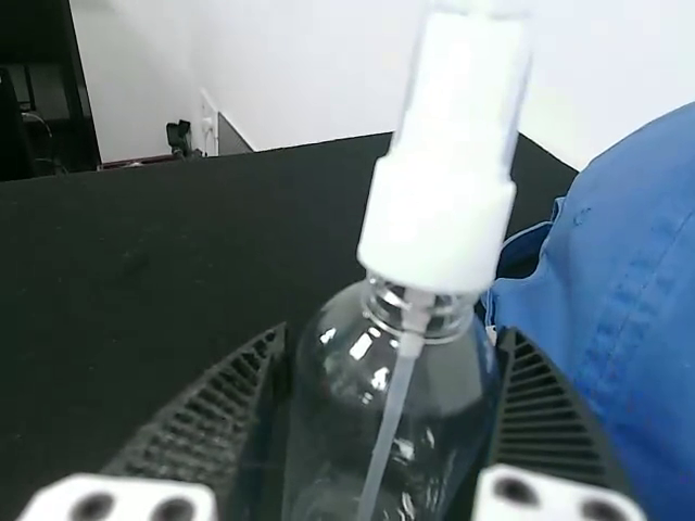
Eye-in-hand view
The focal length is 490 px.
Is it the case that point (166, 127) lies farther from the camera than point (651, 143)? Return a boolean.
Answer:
True
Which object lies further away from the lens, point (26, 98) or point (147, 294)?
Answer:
Point (26, 98).
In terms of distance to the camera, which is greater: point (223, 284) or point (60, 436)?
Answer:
Point (223, 284).
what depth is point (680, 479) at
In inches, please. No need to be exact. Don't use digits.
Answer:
Five inches.
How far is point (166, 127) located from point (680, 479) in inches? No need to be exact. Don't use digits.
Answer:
Fifty-seven inches.
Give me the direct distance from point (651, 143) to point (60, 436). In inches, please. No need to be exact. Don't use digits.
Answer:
Nine inches.
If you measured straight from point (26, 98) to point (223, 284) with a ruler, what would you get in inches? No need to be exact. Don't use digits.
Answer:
Sixty-two inches.
